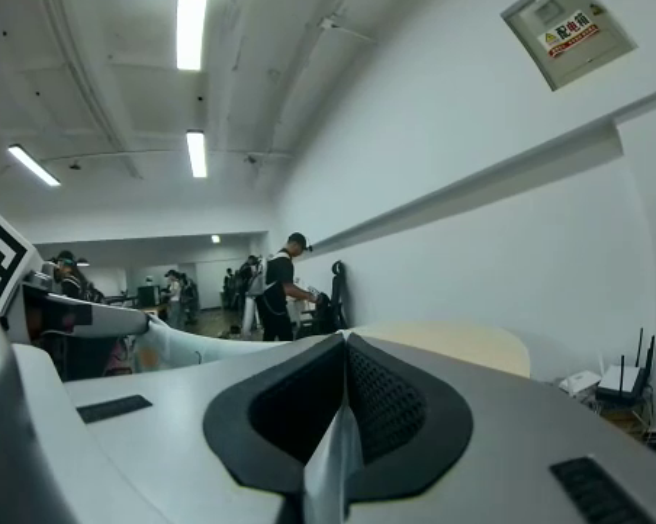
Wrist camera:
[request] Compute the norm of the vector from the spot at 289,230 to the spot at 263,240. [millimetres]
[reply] 1433 mm
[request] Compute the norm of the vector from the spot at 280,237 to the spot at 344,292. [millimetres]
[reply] 2069 mm
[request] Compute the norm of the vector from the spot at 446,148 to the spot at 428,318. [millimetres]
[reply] 1197 mm
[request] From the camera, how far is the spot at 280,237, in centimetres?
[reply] 416 cm
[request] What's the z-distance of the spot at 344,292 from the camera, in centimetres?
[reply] 260 cm
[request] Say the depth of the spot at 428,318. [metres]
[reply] 1.55 m
